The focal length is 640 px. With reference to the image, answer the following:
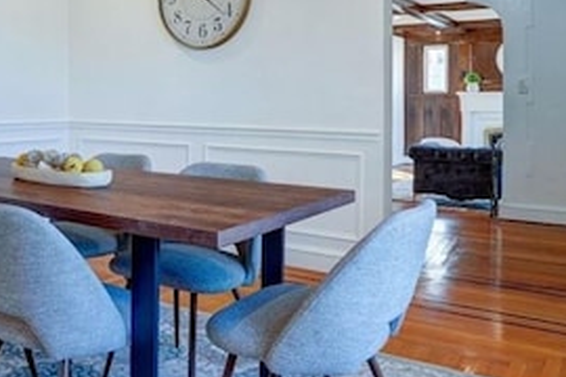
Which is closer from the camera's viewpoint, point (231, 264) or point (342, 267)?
point (342, 267)

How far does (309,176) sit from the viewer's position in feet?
13.8

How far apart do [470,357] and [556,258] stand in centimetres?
217

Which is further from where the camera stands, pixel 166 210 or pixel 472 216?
pixel 472 216

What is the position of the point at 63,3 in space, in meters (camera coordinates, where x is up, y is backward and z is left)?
(1.50, -4.88, 1.77)

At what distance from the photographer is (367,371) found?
2.82 m

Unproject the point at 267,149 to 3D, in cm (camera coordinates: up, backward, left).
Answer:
(27, -433, 12)

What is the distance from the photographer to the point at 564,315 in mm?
3676

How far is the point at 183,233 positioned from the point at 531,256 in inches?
153

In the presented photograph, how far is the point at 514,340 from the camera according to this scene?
328cm

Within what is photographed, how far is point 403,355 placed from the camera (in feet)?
9.88

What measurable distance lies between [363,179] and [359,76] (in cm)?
61

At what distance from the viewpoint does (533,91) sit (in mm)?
6364

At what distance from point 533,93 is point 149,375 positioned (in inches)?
215

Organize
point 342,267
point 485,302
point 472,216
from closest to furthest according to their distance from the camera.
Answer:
1. point 342,267
2. point 485,302
3. point 472,216

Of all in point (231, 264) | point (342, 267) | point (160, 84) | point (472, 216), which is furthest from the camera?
point (472, 216)

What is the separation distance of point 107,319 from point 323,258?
8.52 ft

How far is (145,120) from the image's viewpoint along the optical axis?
15.6ft

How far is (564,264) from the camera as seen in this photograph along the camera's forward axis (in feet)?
15.6

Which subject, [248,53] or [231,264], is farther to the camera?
[248,53]

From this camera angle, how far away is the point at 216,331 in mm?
1880

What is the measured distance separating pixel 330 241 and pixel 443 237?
1.56 meters

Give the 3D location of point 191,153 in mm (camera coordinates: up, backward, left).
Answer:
(252, -4606, 663)
